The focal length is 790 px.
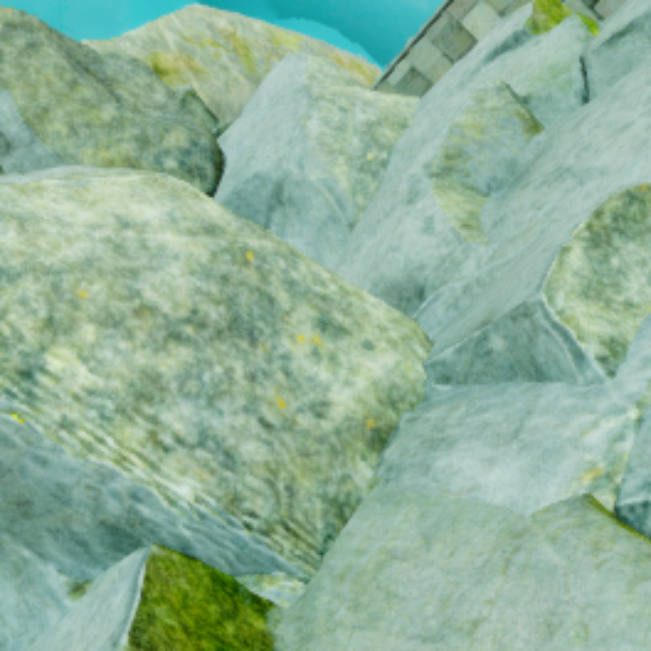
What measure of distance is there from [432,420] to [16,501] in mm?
1698

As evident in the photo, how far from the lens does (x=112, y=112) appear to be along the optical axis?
9.22 metres

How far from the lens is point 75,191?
3.32 meters

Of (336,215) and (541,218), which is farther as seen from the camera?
(336,215)

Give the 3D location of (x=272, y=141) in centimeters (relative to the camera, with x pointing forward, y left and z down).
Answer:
(934, 63, -212)

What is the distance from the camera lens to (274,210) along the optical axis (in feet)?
30.3

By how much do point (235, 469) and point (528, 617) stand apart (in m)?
1.22

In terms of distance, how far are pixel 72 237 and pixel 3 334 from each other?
51 centimetres

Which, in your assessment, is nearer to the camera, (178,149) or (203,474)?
(203,474)

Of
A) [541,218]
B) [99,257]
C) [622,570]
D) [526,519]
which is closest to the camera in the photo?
[622,570]

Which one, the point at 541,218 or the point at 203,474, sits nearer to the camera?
the point at 203,474

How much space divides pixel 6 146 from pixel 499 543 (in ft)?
25.3

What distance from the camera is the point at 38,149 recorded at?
8579 millimetres

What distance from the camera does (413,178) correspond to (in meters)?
6.55

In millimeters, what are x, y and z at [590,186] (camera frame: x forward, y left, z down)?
(5200, -1704, -884)

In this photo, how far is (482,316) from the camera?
3519 mm

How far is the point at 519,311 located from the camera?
3.18m

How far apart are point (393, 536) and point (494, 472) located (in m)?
0.44

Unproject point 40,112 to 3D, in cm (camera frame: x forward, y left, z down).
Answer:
(863, 310, -229)

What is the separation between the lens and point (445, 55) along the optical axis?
11128mm

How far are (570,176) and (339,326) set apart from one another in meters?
2.65

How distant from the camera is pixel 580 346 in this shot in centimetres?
296

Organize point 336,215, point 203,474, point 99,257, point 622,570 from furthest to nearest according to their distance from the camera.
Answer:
1. point 336,215
2. point 99,257
3. point 203,474
4. point 622,570
